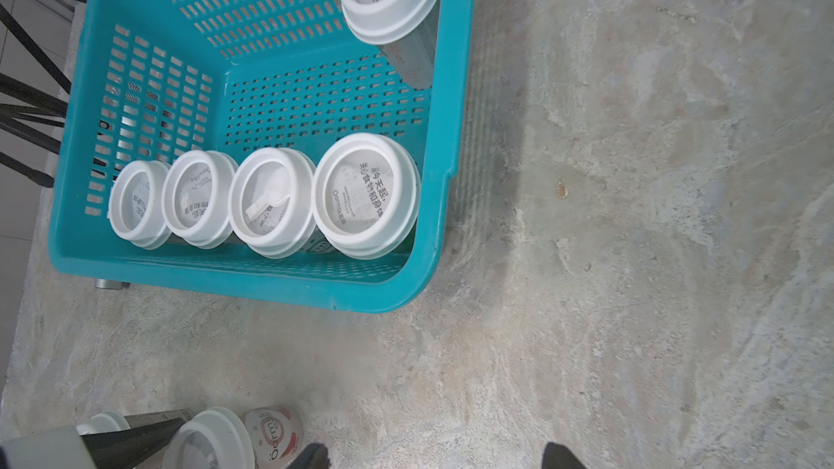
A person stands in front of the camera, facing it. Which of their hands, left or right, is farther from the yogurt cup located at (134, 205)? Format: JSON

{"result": "left"}

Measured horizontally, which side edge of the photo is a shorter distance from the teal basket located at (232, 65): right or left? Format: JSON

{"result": "left"}

